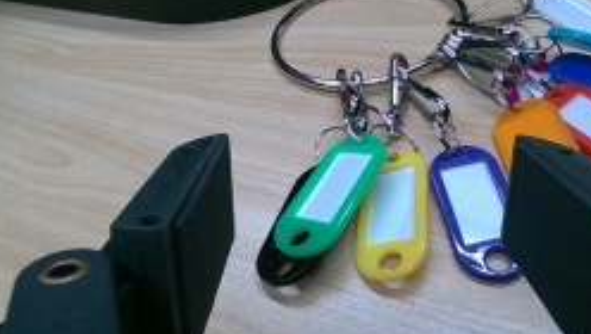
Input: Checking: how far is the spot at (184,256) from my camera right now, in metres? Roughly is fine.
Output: about 0.07 m
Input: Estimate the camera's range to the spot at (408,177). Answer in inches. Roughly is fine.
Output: about 6 in
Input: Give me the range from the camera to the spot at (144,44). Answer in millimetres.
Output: about 252 mm
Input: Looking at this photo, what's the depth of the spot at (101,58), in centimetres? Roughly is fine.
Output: about 25 cm
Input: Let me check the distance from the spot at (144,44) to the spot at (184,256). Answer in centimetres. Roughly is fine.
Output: about 20 cm
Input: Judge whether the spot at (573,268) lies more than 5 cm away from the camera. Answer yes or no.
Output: yes
